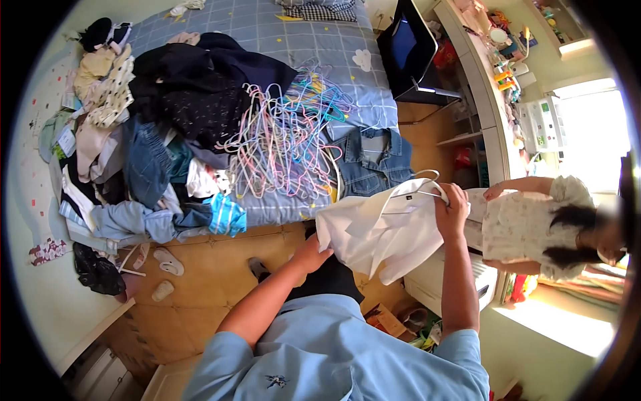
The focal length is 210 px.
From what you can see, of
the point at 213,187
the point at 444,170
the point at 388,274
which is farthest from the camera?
the point at 444,170

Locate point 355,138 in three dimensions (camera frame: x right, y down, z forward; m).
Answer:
(0.153, -0.278, 0.863)

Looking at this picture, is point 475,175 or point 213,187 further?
point 475,175

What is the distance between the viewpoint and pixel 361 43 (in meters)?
0.881

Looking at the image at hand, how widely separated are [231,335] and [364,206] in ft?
1.157

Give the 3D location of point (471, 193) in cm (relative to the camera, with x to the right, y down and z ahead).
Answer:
(85.2, -5.2, 93.0)

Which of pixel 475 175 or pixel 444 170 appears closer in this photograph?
pixel 475 175

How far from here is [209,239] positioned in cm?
125.3

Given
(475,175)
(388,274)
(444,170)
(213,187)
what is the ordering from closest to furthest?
(213,187) → (388,274) → (475,175) → (444,170)

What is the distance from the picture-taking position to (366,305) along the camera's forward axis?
150.7 centimetres

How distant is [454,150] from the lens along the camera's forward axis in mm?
1566

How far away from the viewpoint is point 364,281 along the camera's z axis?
1.452 meters

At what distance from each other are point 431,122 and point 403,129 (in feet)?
0.946

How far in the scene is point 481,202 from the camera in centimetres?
84.7

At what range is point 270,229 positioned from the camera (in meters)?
1.284

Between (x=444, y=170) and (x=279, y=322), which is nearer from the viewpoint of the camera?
(x=279, y=322)

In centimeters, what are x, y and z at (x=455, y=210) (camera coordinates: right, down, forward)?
(28.7, 1.8, 36.9)

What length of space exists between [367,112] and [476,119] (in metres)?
1.291

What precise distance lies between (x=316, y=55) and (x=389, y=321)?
1.745m

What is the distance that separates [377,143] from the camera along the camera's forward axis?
2.990 feet

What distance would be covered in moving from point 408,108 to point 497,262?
4.280ft

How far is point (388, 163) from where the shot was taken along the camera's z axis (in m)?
0.935

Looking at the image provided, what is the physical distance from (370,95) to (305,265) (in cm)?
83.8
